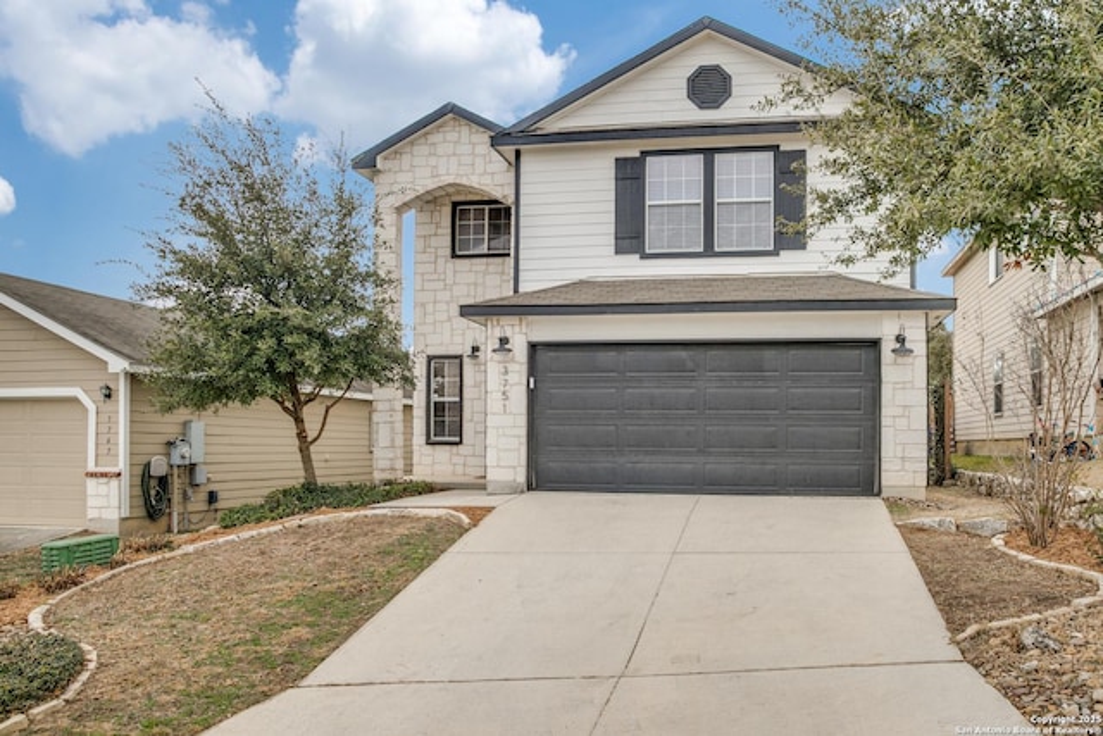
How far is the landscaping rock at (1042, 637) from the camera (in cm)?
615.2
